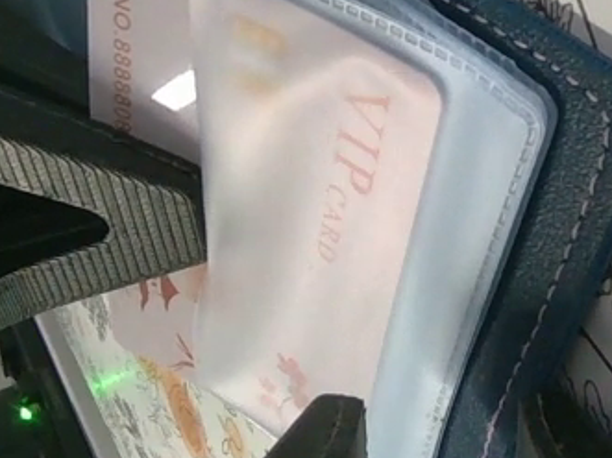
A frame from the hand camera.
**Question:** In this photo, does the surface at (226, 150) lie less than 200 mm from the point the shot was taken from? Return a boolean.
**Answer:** True

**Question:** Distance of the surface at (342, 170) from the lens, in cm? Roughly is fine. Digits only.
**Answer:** 10

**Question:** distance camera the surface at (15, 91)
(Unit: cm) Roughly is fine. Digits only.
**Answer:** 12

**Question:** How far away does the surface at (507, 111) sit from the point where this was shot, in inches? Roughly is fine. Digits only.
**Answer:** 3

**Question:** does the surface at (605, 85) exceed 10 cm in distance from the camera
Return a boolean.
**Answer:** False

